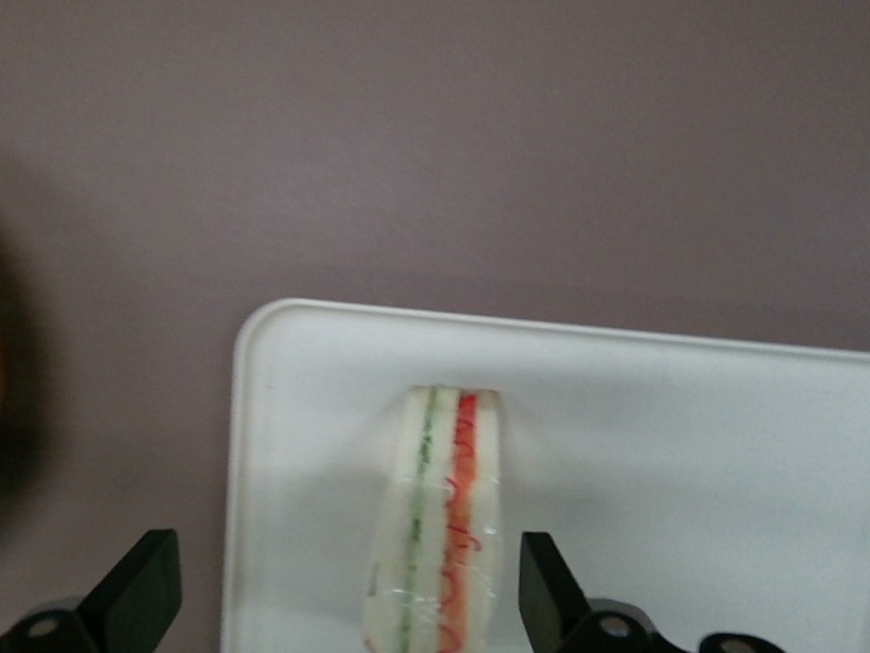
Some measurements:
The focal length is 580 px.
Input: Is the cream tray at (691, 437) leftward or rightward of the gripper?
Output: right
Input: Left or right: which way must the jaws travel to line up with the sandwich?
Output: right
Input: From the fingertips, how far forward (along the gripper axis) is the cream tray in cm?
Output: 14.9
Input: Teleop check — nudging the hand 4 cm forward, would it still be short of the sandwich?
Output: yes
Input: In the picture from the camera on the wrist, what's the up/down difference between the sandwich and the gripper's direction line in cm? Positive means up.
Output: -5.2
